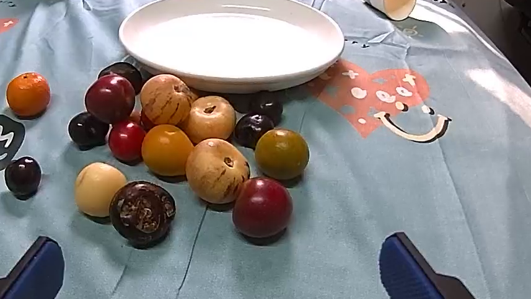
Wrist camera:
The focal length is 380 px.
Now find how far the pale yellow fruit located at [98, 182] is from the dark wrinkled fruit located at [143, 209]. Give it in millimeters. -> 37mm
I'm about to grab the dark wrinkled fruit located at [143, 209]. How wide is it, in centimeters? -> 4.2cm
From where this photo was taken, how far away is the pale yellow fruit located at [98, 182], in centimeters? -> 24.3cm
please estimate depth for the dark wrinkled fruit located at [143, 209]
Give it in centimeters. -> 23.4cm
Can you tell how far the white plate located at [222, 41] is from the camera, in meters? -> 0.453m
